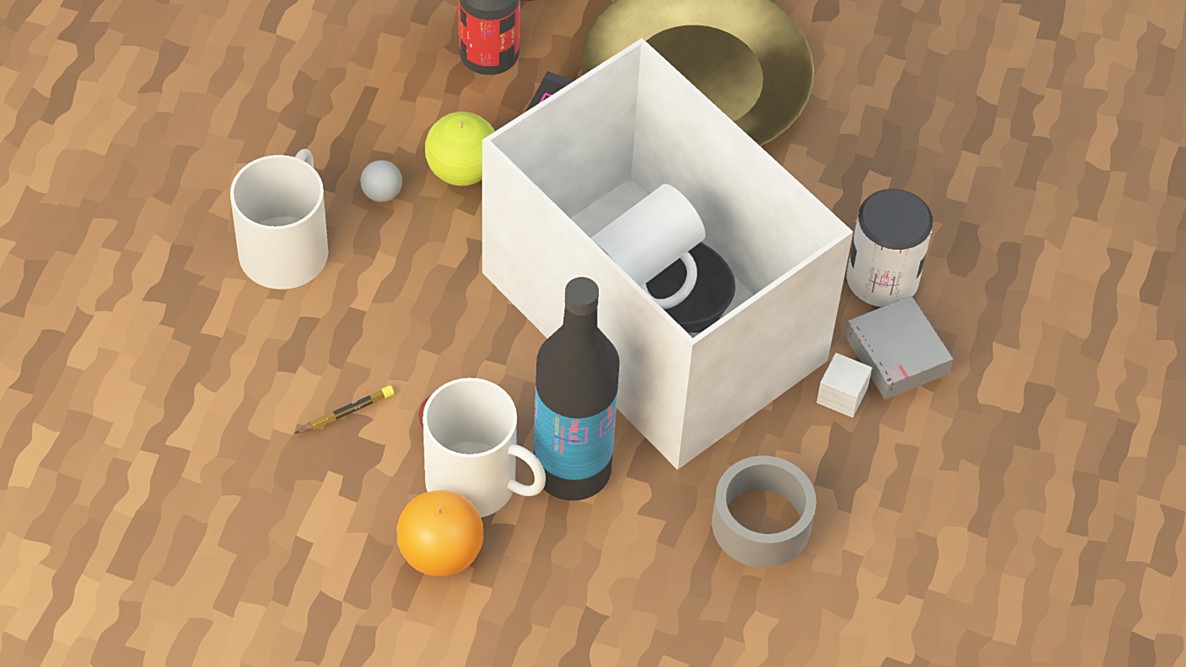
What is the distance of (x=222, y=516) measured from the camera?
2.525 metres

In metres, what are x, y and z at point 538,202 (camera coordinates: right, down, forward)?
(-0.051, -0.123, 2.486)

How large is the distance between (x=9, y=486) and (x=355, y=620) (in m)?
0.364

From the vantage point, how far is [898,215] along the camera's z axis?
2.613m

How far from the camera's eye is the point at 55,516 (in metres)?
2.519

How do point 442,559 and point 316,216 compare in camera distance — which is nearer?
point 442,559

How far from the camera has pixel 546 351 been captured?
239.5 cm

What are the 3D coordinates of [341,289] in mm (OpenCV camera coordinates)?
(-254, -45, 2675)

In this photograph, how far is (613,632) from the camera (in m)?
2.470

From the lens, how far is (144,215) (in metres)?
2.718

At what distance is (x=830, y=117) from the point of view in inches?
111.01

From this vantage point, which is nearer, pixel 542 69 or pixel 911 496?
pixel 911 496

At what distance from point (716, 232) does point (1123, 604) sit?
1.797 ft

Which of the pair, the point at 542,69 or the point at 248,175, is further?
the point at 542,69

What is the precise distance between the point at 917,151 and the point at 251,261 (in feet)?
2.332

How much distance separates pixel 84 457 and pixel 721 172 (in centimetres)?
67.7

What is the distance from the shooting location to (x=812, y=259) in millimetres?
2445
